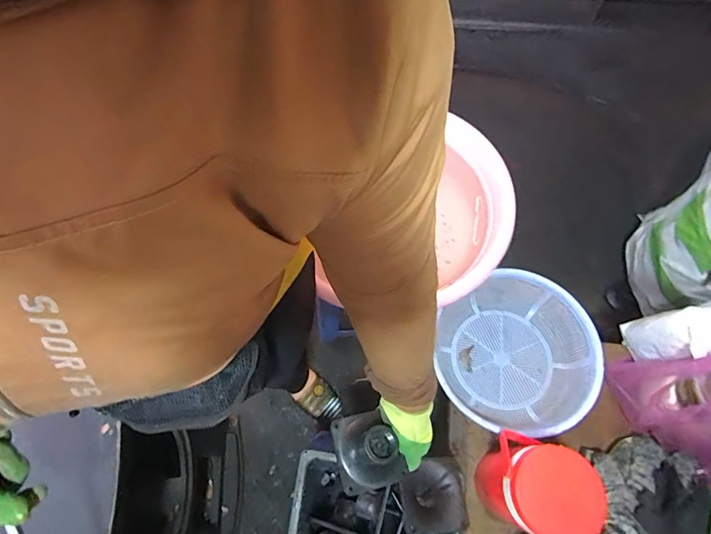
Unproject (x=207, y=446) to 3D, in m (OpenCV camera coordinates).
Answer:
(-0.335, 0.407, 0.971)

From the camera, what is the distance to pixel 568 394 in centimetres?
70.1

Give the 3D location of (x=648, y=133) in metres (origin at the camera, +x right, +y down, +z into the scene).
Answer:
(1.023, -0.466, 1.499)

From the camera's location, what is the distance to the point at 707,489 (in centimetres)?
60.3

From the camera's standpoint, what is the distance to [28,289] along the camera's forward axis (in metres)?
0.155

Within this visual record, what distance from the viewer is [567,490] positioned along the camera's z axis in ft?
1.654

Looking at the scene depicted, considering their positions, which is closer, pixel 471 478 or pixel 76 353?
pixel 76 353

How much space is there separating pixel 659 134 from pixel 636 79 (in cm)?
27.2

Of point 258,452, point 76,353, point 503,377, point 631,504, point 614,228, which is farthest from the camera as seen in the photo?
point 614,228

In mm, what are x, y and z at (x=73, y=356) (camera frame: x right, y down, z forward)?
(-123, 39, 187)

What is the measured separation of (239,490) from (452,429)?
64.2 centimetres

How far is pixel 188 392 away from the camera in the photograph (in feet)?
1.497

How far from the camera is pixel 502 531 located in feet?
2.156

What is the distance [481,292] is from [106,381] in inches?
26.08

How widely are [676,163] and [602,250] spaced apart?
37.0 centimetres

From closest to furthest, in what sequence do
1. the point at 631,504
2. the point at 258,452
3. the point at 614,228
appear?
the point at 631,504, the point at 258,452, the point at 614,228

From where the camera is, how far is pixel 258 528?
105.5 centimetres

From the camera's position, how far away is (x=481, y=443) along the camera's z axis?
704 mm

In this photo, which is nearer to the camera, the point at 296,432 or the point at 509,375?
the point at 509,375

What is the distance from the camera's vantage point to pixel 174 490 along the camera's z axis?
87.1 cm

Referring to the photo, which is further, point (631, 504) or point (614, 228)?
point (614, 228)

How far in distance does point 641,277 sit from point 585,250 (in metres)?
0.336

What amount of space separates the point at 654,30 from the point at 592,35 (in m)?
0.204
